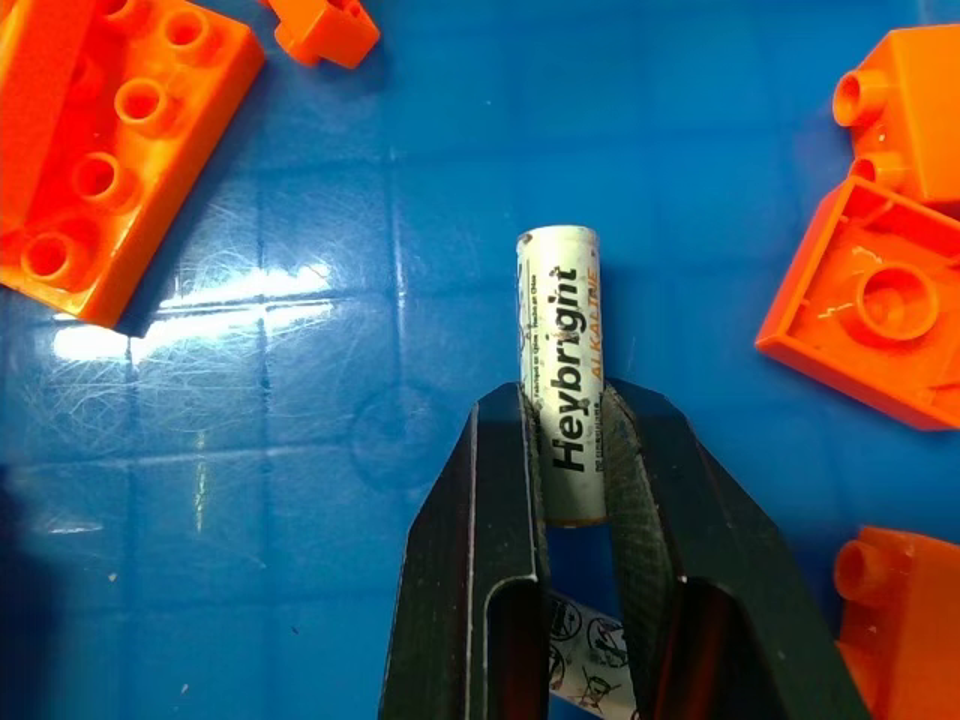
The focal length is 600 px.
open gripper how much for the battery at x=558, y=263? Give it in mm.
13 mm
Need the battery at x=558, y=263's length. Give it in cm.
4.7 cm
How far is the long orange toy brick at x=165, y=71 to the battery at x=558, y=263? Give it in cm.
8.1 cm
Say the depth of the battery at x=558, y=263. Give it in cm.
9.6 cm
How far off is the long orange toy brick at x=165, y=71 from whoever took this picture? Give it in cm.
10.8 cm
